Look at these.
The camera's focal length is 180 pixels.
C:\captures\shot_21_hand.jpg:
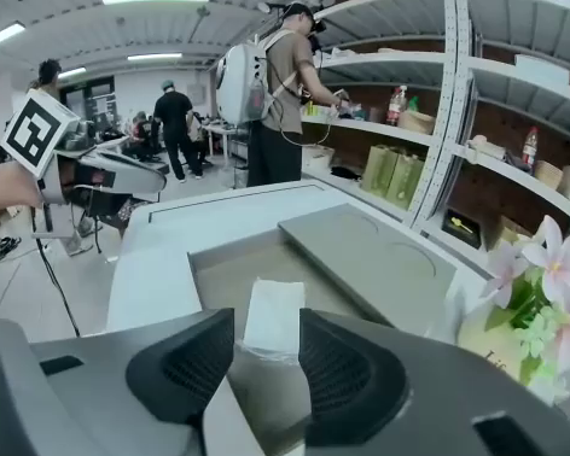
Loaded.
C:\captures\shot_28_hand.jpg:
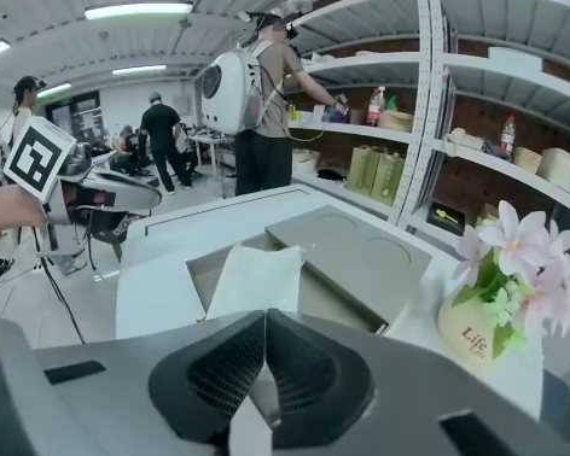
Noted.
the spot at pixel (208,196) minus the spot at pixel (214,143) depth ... -45 cm
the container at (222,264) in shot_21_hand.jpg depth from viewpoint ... 26 cm
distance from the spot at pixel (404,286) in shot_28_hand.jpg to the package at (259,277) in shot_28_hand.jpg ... 20 cm
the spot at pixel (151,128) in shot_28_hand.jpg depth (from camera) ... 194 cm
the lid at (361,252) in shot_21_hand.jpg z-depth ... 25 cm
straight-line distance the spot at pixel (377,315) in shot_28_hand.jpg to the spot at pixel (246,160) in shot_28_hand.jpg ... 112 cm
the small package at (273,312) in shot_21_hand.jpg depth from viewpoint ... 20 cm
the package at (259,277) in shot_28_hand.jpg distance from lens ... 13 cm
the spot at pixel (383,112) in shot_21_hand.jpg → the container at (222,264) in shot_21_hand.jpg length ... 123 cm
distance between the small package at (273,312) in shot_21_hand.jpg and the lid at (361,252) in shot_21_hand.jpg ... 14 cm
